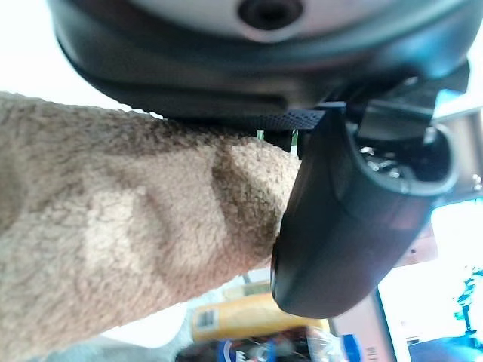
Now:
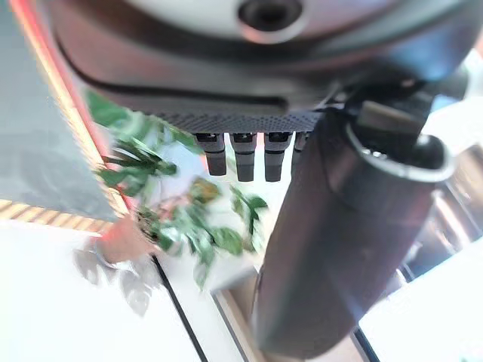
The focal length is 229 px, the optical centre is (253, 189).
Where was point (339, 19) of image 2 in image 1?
on the gripper
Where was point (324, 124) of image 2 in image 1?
on the gripper
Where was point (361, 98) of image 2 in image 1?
on the gripper
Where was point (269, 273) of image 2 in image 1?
on the gripper
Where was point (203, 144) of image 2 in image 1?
moved
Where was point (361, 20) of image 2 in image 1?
on the gripper
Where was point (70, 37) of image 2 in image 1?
on the gripper
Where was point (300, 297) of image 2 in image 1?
on the gripper
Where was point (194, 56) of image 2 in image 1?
on the gripper
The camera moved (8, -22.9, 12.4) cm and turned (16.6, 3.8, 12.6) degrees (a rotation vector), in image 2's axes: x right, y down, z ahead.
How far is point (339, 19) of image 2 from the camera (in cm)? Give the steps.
Same point in image 1: it moves with the camera, so can't triangulate
Depth ~ 3.9 cm
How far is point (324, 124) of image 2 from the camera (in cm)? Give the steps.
Same point in image 1: it moves with the camera, so can't triangulate
Depth ~ 5.7 cm
